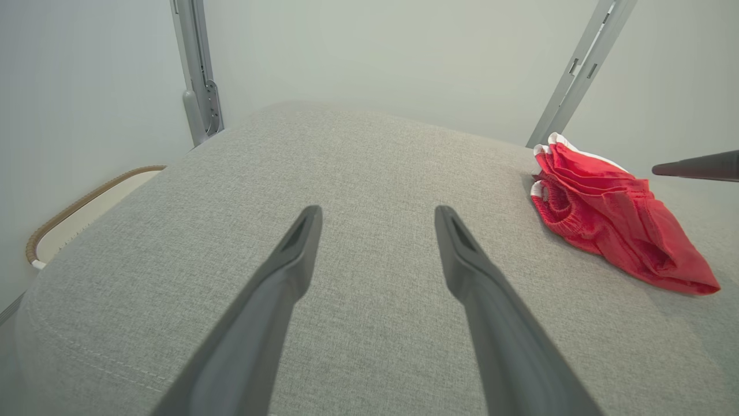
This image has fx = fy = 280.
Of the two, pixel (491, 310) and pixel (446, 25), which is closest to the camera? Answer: Pixel (491, 310)
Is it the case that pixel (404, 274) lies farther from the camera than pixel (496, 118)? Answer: No
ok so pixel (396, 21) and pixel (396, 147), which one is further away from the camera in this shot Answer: Pixel (396, 21)
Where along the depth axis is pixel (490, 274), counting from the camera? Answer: 74 mm
